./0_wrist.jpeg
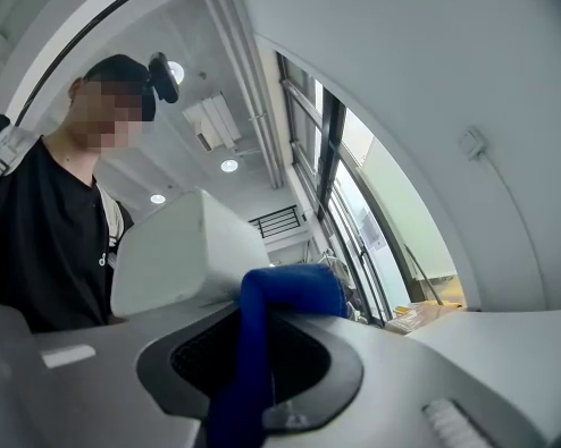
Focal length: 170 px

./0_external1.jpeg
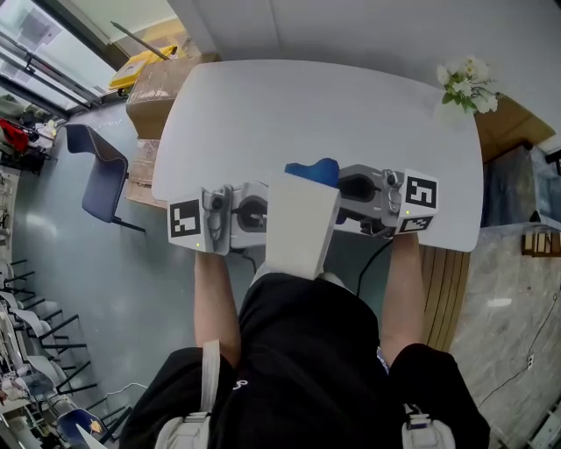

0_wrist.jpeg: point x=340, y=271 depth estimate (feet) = 10
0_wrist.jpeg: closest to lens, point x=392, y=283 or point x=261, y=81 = point x=392, y=283
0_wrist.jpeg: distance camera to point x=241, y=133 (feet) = 14
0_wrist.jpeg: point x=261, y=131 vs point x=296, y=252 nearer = point x=261, y=131
